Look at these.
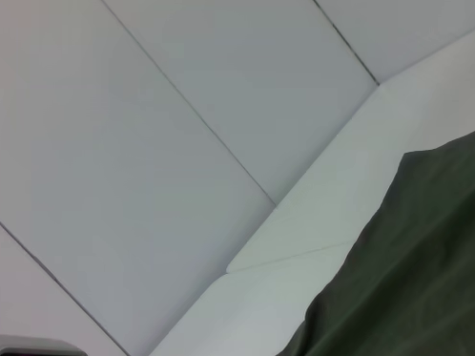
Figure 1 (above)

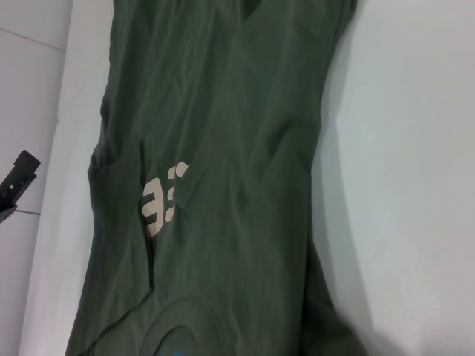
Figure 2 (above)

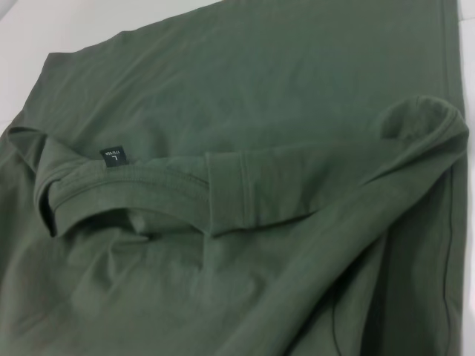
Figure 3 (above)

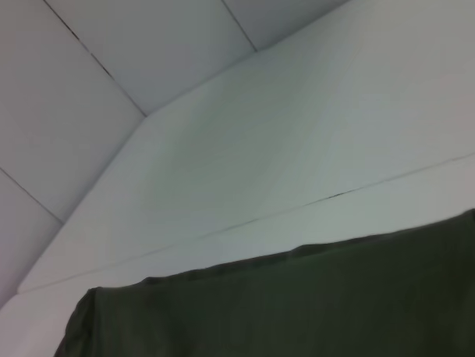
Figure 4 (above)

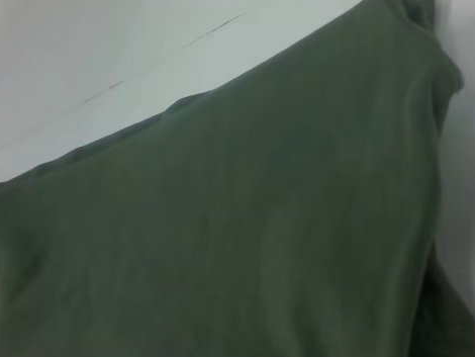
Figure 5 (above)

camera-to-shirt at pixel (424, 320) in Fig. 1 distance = 44.6 centimeters
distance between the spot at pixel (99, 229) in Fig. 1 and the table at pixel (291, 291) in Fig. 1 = 36.2 centimeters
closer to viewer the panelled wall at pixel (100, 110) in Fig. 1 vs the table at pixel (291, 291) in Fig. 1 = the table
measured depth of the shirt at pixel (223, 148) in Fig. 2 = 34.3 centimeters
